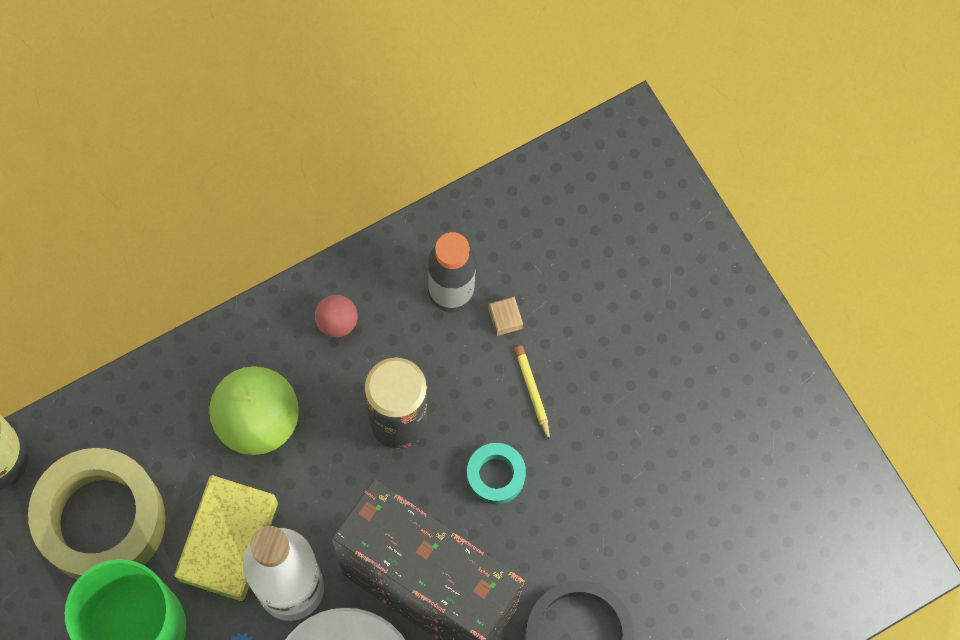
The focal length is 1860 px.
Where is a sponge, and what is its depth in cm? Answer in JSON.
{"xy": [224, 537], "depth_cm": 166.1}
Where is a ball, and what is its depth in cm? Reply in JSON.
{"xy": [336, 316], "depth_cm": 172.0}
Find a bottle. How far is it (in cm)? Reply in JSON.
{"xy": [451, 273], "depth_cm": 166.8}
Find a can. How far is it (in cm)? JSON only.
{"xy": [396, 402], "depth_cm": 160.1}
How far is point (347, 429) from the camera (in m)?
1.73
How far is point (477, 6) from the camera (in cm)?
257.1
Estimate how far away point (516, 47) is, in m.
2.56
